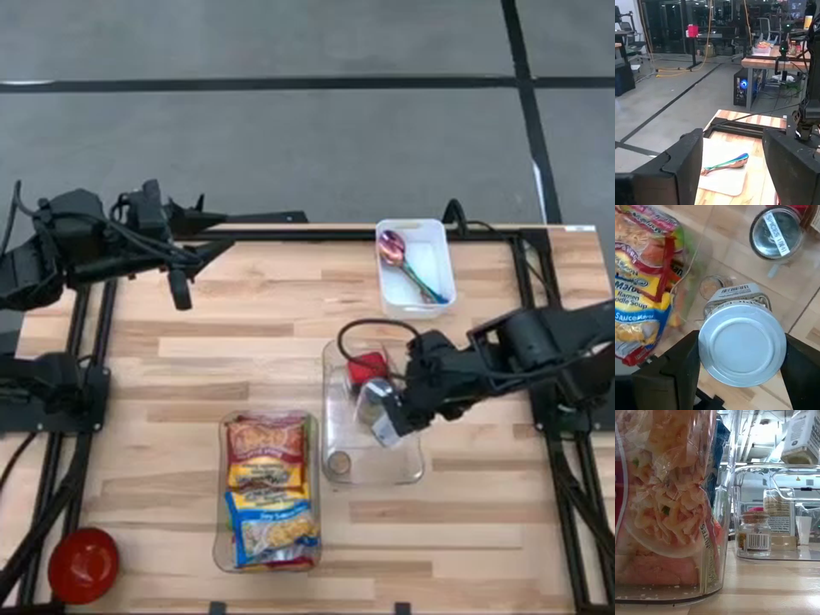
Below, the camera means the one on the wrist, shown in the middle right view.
Q1. How far does the silver lid at x=741, y=347 lie from the point of view of this shot? Round it.
A1. 4 inches

Q2. Could you estimate how far pixel x=769, y=315 is from the camera? Round it.
A2. 3 inches

Q3. camera to pixel x=685, y=344 distance pls
Round it.
A3. 3 inches

Q4. Estimate the distance between the camera and pixel x=795, y=376. Round it.
A4. 3 inches

Q5. What is the depth value of pixel x=648, y=276? Round it.
A5. 11 inches

Q6. Tell me the distance from the viewpoint to pixel x=659, y=271. Round it.
A6. 11 inches

Q7. Camera distance of pixel x=637, y=332? Round it.
A7. 12 inches

Q8. Is pixel x=624, y=218 less than 5.1 inches out from the lens? (Y/N)
A8. N

